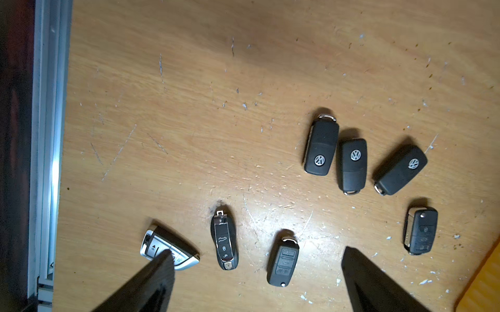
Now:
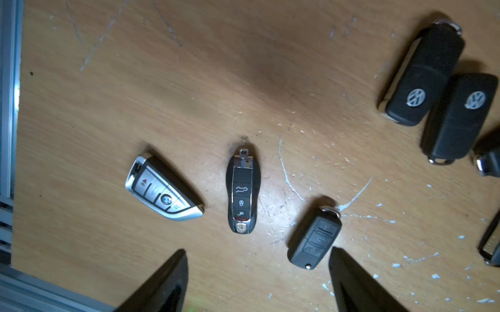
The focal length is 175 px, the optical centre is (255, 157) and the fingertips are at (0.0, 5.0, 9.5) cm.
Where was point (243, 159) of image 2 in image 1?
[220, 217]
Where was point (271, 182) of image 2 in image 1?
[244, 227]
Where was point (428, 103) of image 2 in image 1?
[328, 162]
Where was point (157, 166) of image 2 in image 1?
[161, 233]
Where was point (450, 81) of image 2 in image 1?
[338, 146]
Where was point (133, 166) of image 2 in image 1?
[144, 238]
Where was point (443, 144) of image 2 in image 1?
[348, 182]
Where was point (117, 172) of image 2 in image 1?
[132, 242]
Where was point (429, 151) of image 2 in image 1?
[342, 188]
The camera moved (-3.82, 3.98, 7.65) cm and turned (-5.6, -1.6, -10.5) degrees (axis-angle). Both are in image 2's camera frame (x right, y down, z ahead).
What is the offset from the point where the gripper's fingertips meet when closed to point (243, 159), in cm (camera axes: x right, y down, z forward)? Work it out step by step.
In image 1: (220, 217)
Lens distortion: small, but non-square pixels can throw off triangulation
Depth ≈ 15.4 cm
Right of the camera = (x - centre x) * depth / focal length = (243 - 255) * 15.4 / 175 = -1.1 cm
Down from the camera = (y - centre y) * depth / focal length = (159 - 157) * 15.4 / 175 = 0.2 cm
Offset = (right, down, depth) - fingertips = (-1.1, 0.2, 15.4) - (0.0, 5.0, 9.5) = (-1.1, -4.8, 5.9) cm
Between the fingers? no
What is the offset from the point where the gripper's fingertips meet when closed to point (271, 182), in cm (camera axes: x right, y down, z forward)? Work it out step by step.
In image 1: (244, 227)
Lens distortion: small
Without the rotation = (244, 227) rotated by (5.6, 1.6, 10.5) degrees = (239, 205)
Disparity in x = 239 - 271 = -32 px
Pixels from centre = 239 - 255 = -16 px
Depth = (focal length * move right - pixels from centre * move ahead) / disparity = (175 * (-3.82) - (-16) * 7.65) / (-32) = (-668.5 - (-122.4)) / (-32) = -546.1 / (-32) = 17.1 cm
Right of the camera ≈ 1.5 cm
Down from the camera ≈ 2.3 cm
Offset = (right, down, depth) - fingertips = (1.5, 2.3, 17.1) - (0.0, 5.0, 9.5) = (1.5, -2.7, 7.6) cm
Between the fingers? no
